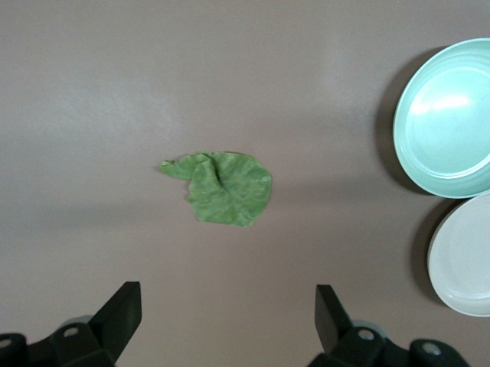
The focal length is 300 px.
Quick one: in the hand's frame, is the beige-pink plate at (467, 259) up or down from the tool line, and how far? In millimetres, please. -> Go 69 mm down.
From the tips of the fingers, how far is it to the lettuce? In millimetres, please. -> Distance is 240 mm.
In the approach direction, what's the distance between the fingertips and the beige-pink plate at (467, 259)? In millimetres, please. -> Approximately 266 mm.
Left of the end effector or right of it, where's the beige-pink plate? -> The beige-pink plate? right.
